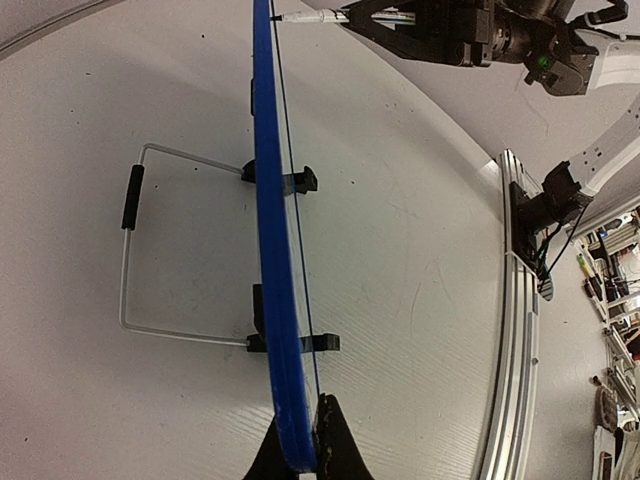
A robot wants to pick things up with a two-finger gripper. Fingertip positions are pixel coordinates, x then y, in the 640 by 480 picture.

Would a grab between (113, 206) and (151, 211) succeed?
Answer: Yes

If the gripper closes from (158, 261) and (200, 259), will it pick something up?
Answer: No

